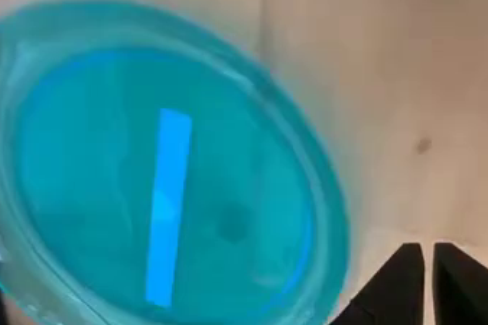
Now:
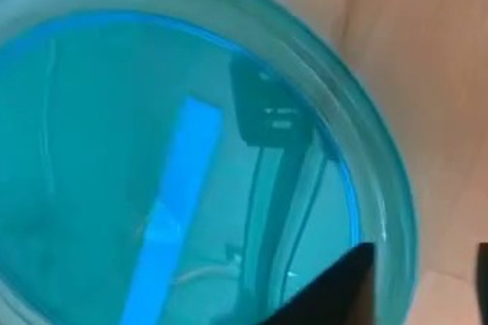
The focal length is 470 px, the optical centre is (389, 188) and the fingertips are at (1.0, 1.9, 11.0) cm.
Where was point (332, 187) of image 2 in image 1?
[276, 165]
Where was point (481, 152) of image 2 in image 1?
[388, 124]
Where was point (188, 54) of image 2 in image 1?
[155, 74]
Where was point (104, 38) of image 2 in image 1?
[96, 72]
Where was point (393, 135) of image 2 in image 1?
[314, 124]
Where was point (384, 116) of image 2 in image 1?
[305, 112]
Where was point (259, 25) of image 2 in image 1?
[202, 48]
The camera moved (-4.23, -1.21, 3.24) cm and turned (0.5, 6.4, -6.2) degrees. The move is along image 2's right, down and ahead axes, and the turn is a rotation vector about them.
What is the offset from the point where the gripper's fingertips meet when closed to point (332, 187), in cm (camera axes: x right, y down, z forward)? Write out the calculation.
In image 1: (276, 165)
Lens distortion: small
Without the rotation = (276, 165) rotated by (-0.5, -6.4, 6.2) degrees = (222, 153)
Shift in x = 222 - 332 = -110 px
Pixels from centre = 222 - 389 = -167 px
Depth = (focal length × move right - pixels from centre × move ahead) / shift = (470 × (-4.23) - (-167) × 3.24) / (-110) = (-1988.1 - (-541.08)) / (-110) = -1447.02 / (-110) = 13.2 cm
Right of the camera = (x - centre x) × depth / focal length = (332 - 389) × 13.2 / 470 = -1.6 cm
Down from the camera = (y - centre y) × depth / focal length = (187 - 188) × 13.2 / 470 = 0.0 cm
From the fingertips = (right, down, depth) - fingertips = (-1.6, 0.0, 13.2) - (1.0, 1.9, 11.0) = (-2.6, -1.9, 2.2) cm
Between the fingers? no
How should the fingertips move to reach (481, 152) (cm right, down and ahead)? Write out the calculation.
In image 1: (388, 124)
Lens distortion: small
Without the rotation = (388, 124) rotated by (-0.5, -6.4, 6.2) degrees = (342, 125)
Shift in x = 342 - 481 = -139 px
Pixels from centre = 342 - 389 = -47 px
Depth = (focal length × move right - pixels from centre × move ahead) / shift = (470 × (-4.23) - (-47) × 3.24) / (-139) = (-1988.1 - (-152.28)) / (-139) = -1835.82 / (-139) = 13.2 cm
Right of the camera = (x - centre x) × depth / focal length = (481 - 389) × 13.2 / 470 = 2.6 cm
Down from the camera = (y - centre y) × depth / focal length = (152 - 188) × 13.2 / 470 = -1.0 cm
From the fingertips = (right, down, depth) - fingertips = (2.6, -1.0, 13.2) - (1.0, 1.9, 11.0) = (1.6, -2.9, 2.2) cm
Between the fingers? no
